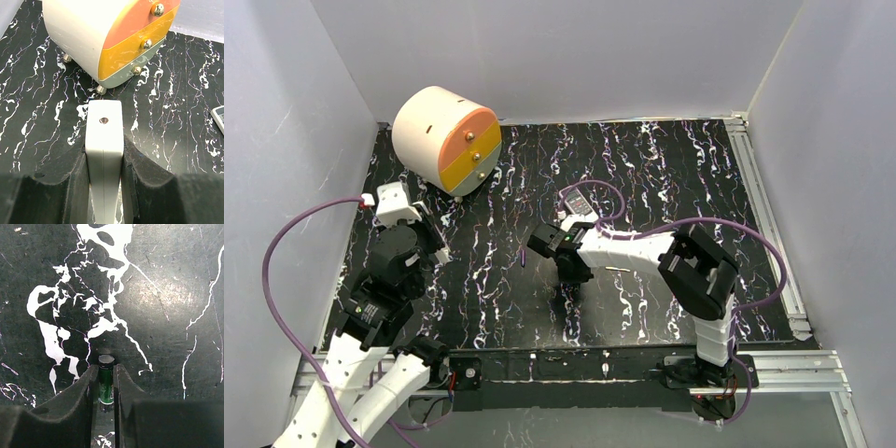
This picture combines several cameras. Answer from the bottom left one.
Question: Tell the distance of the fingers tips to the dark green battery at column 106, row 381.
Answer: 0.008 m, roughly.

